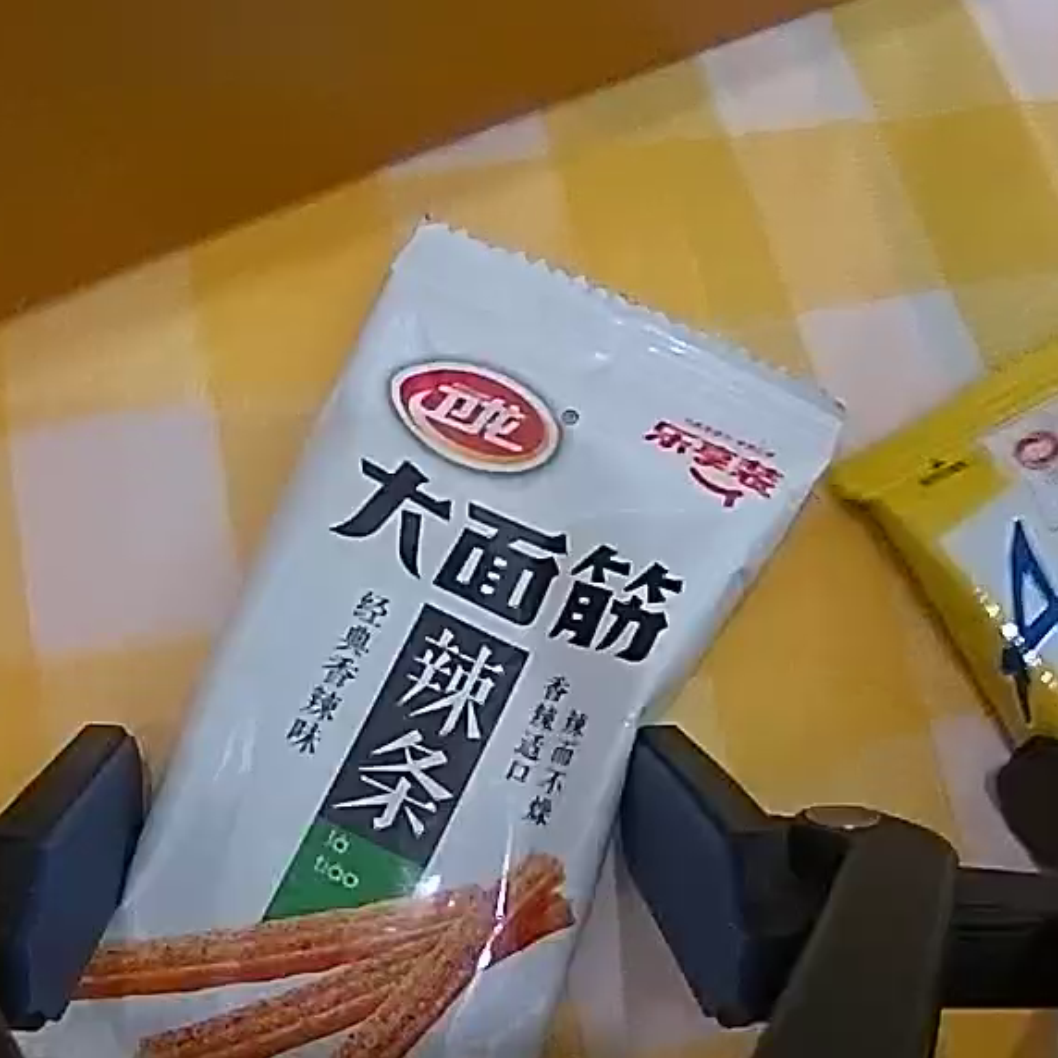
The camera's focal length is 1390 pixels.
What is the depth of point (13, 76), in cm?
14.3
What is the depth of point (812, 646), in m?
0.18
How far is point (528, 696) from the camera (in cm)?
14.3
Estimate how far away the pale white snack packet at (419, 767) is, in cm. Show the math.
Physical size ≈ 4.7 cm
Opposite edges: (207, 664), (602, 856)
Size in pixels = √((602 − 207)² + (856 − 664)²) = 439 px
Distance from the camera = focal length × physical size ÷ size in pixels = 1390 × 4.7 ÷ 439 = 14.9 cm
